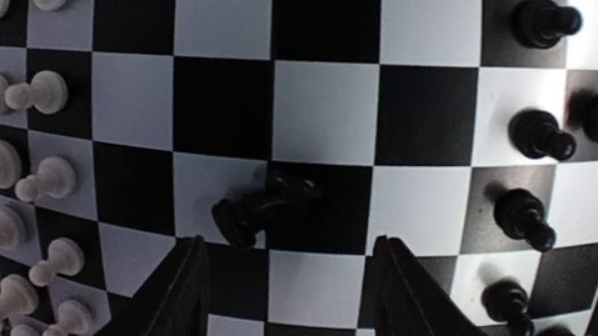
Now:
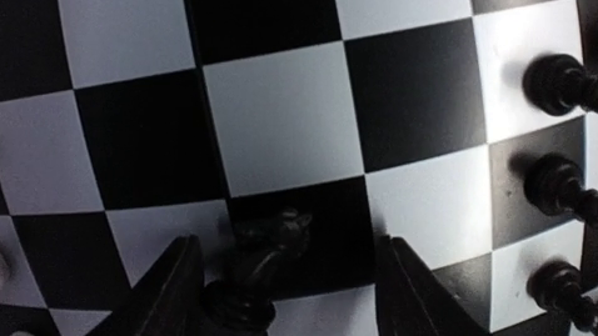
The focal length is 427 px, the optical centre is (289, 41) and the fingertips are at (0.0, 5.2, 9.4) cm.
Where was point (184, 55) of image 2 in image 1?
[263, 49]
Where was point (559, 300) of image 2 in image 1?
[505, 313]
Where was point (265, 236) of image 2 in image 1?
[287, 188]
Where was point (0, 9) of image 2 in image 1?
out of view
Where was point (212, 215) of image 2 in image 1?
[254, 169]
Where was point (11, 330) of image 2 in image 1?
[58, 235]
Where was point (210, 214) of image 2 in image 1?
[253, 168]
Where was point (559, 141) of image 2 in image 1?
[530, 181]
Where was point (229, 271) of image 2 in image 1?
[245, 197]
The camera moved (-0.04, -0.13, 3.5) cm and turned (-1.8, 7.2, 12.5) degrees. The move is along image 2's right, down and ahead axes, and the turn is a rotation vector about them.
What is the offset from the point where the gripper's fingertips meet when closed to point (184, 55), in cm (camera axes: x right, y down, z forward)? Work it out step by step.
In image 1: (263, 49)
Lens distortion: small
Without the rotation = (263, 49) rotated by (1.8, -7.2, -12.5) degrees = (210, 47)
Parallax in x = 210 - 184 = 26 px
Pixels from centre = 210 - 289 = -79 px
Depth = (focal length × move right - pixels from centre × move ahead) / parallax = (427 × (-0.04) - (-79) × 3.5) / 26 = (-17.08 - (-276.5)) / 26 = 259.42 / 26 = 10.0 cm
Right of the camera = (x - centre x) × depth / focal length = (184 - 289) × 10.0 / 427 = -2.5 cm
Down from the camera = (y - centre y) × depth / focal length = (55 - 41) × 10.0 / 427 = 0.3 cm
Offset = (right, down, depth) - fingertips = (-2.5, 0.3, 10.0) - (0.0, 5.2, 9.4) = (-2.5, -4.9, 0.6) cm
Would the fingertips close on that exact spot? no
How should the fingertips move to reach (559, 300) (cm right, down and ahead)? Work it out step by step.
In image 1: (505, 313)
Lens distortion: too large to triangulate
Depth by eye ≈ 8.8 cm
Right of the camera ≈ 7.6 cm
Down from the camera ≈ 7.2 cm
Offset = (right, down, depth) - fingertips = (7.6, 7.2, 8.8) - (0.0, 5.2, 9.4) = (7.6, 2.0, -0.6) cm
Would the fingertips close on that exact spot? no
